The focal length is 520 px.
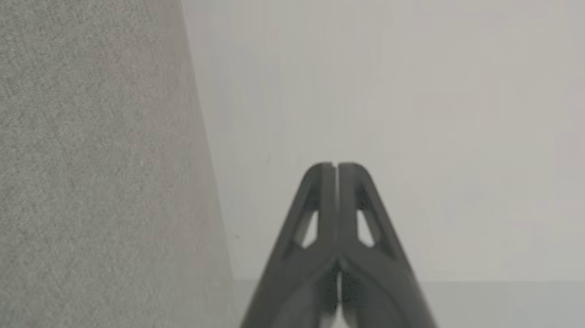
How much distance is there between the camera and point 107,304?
0.957 feet

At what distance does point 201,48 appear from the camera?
2.174 ft

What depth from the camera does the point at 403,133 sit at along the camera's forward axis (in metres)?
0.669

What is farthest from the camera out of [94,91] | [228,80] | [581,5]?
[228,80]

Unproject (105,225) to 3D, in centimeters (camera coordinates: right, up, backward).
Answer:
(-9.4, -3.1, -28.3)

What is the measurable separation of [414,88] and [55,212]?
1.552 ft

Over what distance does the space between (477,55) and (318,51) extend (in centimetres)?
19.0

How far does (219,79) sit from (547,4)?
0.410m

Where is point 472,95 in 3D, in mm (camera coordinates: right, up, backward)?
(218, 82, -608)

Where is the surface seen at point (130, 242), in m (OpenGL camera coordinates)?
(-0.090, -0.044, -0.314)

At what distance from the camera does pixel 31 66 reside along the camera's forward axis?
21.6cm

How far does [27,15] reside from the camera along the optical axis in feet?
0.693

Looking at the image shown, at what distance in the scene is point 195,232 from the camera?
1.468 feet

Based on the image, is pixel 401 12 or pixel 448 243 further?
pixel 448 243

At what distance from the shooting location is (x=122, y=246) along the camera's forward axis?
304mm

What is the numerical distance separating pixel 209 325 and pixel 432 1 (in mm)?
399

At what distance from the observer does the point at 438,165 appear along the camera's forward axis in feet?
2.251

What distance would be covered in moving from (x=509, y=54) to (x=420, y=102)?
0.399 feet

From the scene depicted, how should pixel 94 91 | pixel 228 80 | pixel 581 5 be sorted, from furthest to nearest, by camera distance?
pixel 228 80 → pixel 581 5 → pixel 94 91

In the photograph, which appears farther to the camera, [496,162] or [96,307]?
[496,162]

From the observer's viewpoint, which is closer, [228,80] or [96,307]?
[96,307]

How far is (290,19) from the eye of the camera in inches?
24.07

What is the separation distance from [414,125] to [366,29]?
5.71 inches
